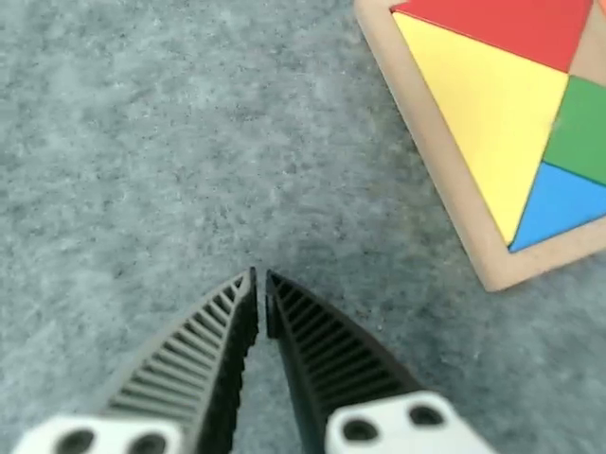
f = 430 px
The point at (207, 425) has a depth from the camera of 79mm.
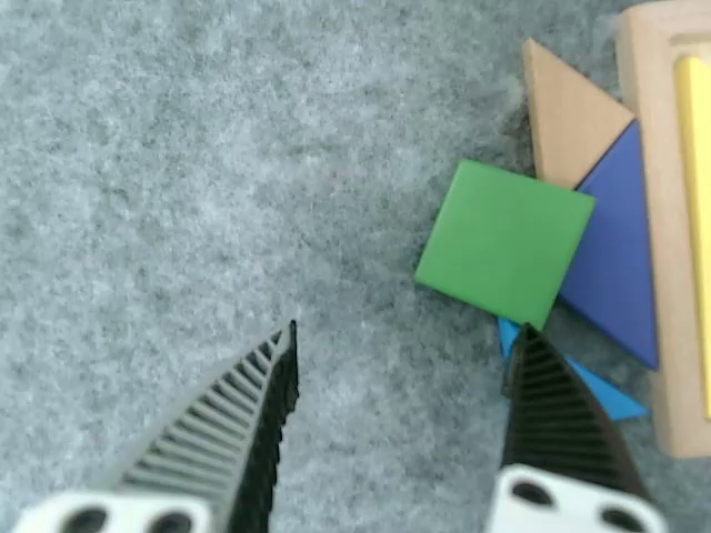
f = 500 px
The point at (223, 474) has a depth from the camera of 79mm.
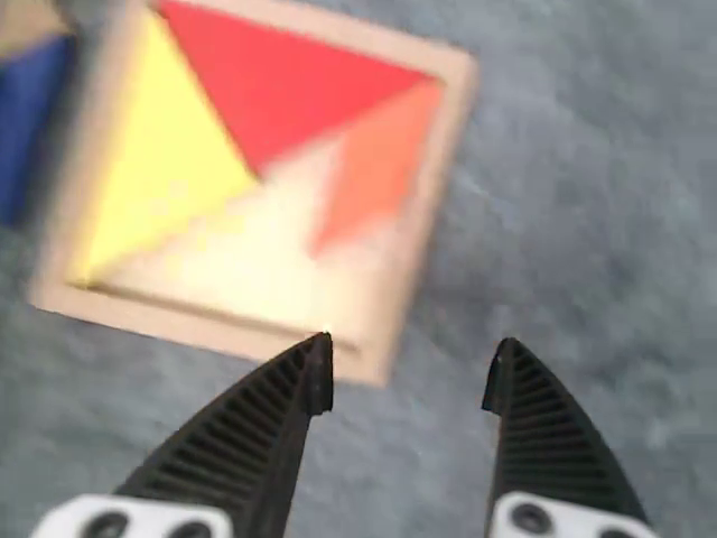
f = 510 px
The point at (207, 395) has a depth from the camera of 188mm.
